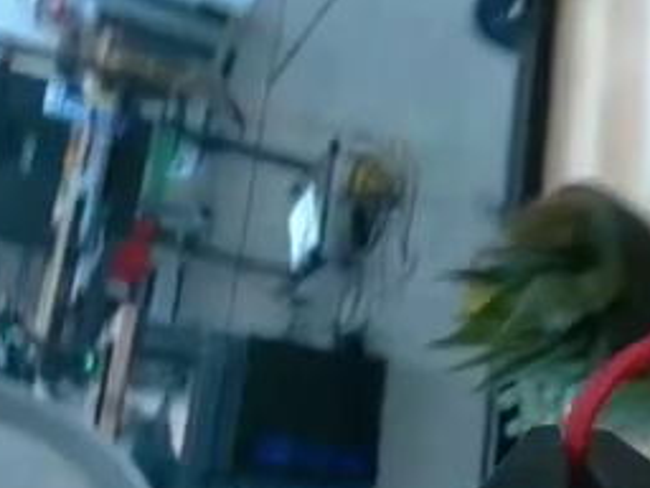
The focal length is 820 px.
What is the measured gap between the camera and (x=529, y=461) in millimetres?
89

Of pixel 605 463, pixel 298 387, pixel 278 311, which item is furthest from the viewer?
pixel 278 311

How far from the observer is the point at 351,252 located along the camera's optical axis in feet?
11.071

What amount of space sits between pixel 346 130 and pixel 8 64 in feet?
4.185

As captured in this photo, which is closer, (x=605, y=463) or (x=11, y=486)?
(x=605, y=463)

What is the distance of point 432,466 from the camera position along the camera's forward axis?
2.348m

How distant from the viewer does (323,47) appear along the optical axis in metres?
4.247

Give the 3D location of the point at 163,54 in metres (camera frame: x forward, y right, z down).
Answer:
(4.416, -0.760, -0.923)

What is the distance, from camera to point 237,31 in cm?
456.8

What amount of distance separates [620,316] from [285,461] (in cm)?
241.8

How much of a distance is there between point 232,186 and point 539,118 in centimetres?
336.4

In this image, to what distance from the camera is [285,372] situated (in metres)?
2.722

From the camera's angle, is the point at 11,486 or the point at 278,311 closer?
the point at 11,486

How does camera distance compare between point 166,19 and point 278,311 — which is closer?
point 278,311

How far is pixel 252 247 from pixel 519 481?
3.758 metres

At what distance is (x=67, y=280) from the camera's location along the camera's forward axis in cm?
335.8

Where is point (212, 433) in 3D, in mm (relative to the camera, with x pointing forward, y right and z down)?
(2759, -355, 619)

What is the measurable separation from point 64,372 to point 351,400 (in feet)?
3.878

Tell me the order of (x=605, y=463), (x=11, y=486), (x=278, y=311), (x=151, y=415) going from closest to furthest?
(x=605, y=463), (x=11, y=486), (x=151, y=415), (x=278, y=311)

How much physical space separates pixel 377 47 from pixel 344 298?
109.2 cm

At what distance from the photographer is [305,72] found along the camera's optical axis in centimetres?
441.2

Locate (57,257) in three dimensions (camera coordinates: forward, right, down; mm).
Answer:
(3282, -953, 63)

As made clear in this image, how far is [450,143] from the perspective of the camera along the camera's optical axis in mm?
2734
